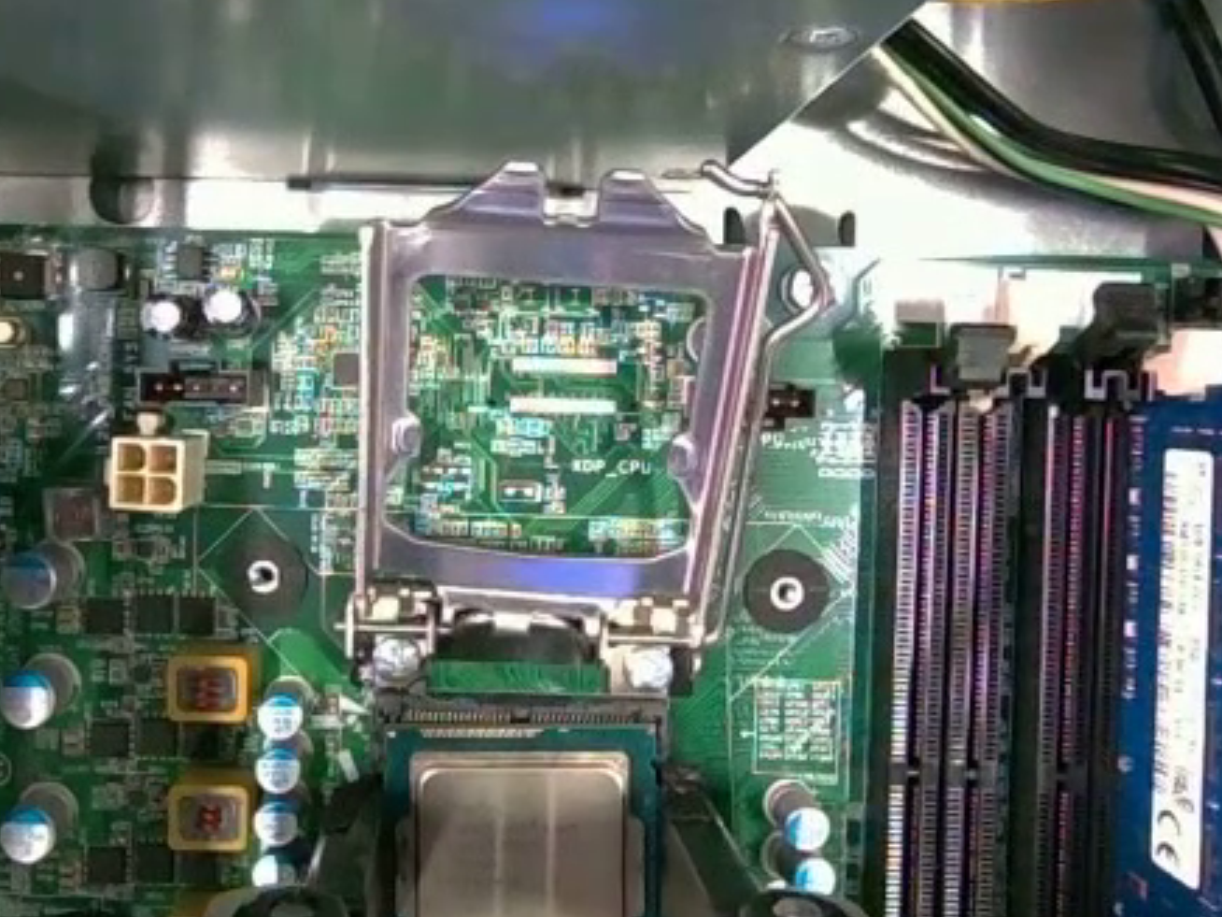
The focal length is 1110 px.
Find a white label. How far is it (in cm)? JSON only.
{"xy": [1186, 576], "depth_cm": 13.7}
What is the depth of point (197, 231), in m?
0.159
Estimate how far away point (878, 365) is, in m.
0.158
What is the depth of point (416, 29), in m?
0.094
